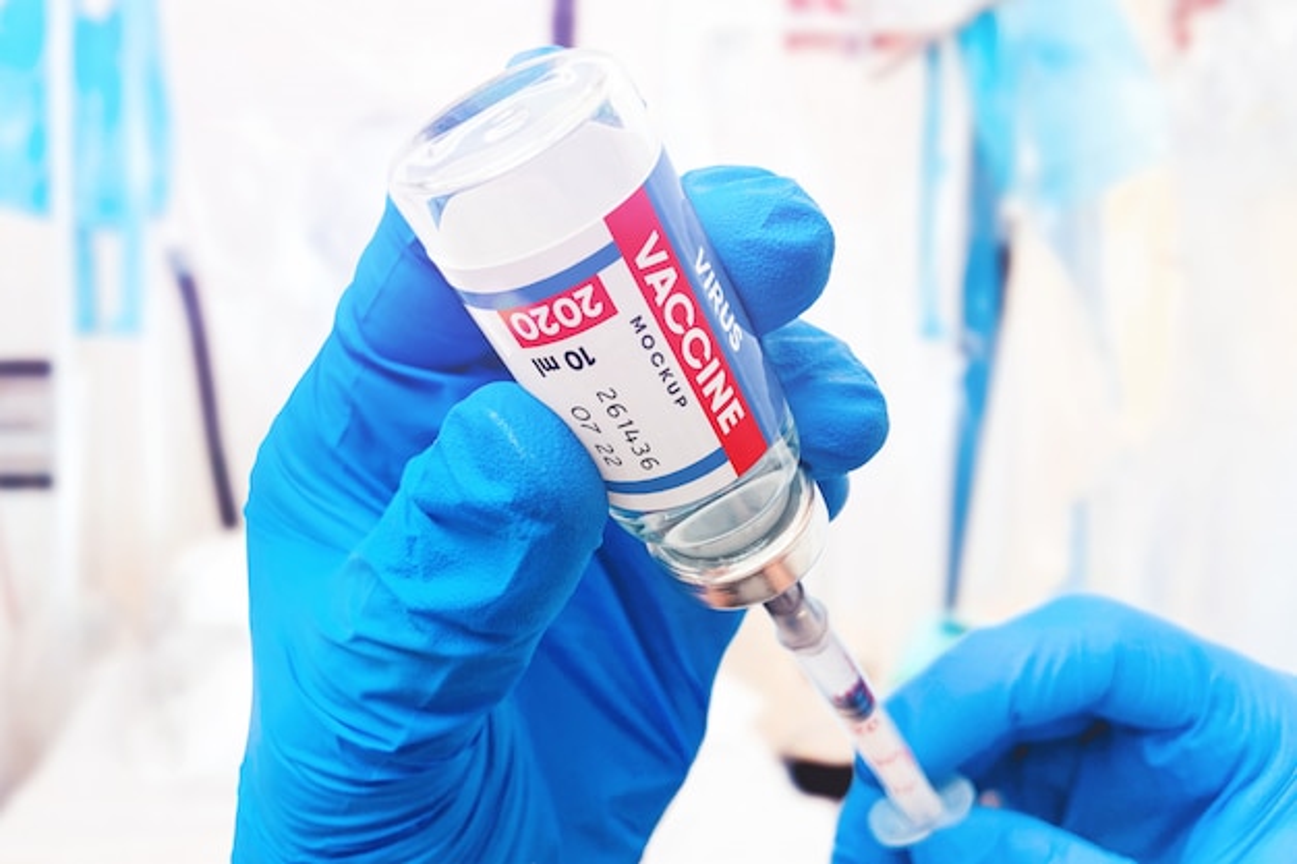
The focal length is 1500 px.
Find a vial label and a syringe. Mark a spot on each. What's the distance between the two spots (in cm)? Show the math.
Vial label: pixel (639, 351), depth ≈ 11.9 cm
Syringe: pixel (867, 726), depth ≈ 16.1 cm
Offset across the image ≈ 4.5 cm
Depth offset = 16.1 - 11.9 = 4.2 cm
Distance = sqrt(offset across the image^2 + depth offset^2) = sqrt(4.5^2 + 4.2^2) = 6.2 cm
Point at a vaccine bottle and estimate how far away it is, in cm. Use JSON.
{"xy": [618, 315], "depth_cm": 11.8}
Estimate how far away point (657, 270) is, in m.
0.119
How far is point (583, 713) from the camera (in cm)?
17.3
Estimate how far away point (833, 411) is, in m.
0.146
